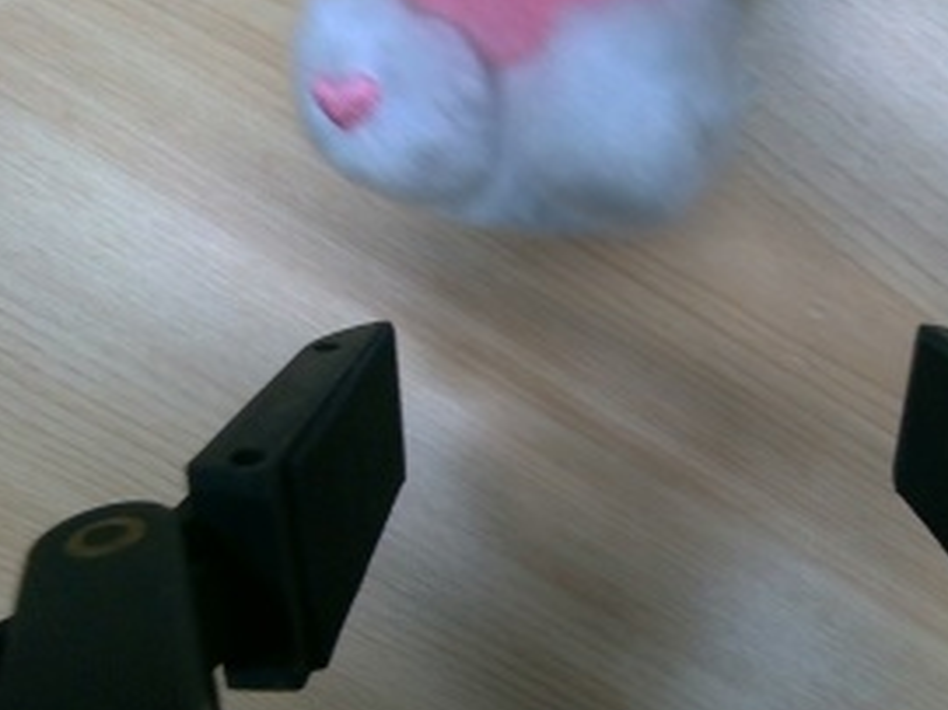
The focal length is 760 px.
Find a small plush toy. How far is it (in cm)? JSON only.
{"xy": [519, 54], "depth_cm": 7.6}
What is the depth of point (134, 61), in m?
0.125
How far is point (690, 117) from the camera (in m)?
0.075
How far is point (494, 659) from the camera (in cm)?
13.6
